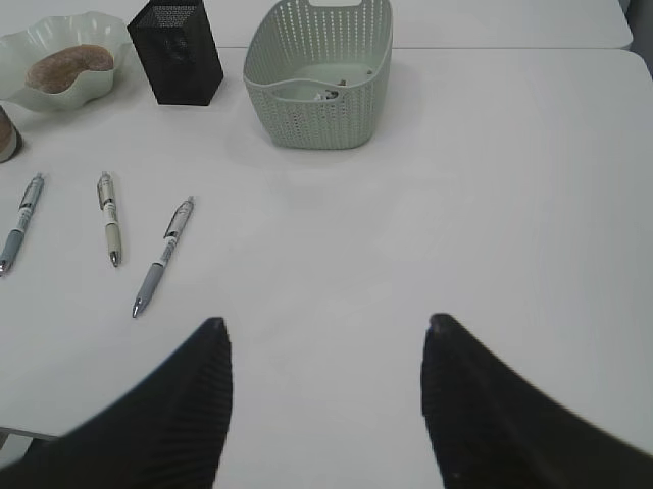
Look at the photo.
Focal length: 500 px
As far as I can tell, the spot at x=7, y=393 is 41.5 centimetres from the camera.
Between the spot at x=611, y=168 and the spot at x=196, y=32, the object deeper in the scene is the spot at x=196, y=32.
As far as I can tell, the spot at x=284, y=300 is 44.7 centimetres from the camera.
As far as I can tell, the spot at x=96, y=305 is 46.4 centimetres from the camera.
The distance between the lens and the spot at x=543, y=307 is 41.6 centimetres.
The spot at x=284, y=300 and the spot at x=196, y=32 sit about 36.7 centimetres from each other.
The camera's distance to the spot at x=378, y=80 comes out to 51.4 centimetres.
The direct distance between the spot at x=543, y=307 and the spot at x=611, y=168 works out to 19.2 centimetres.
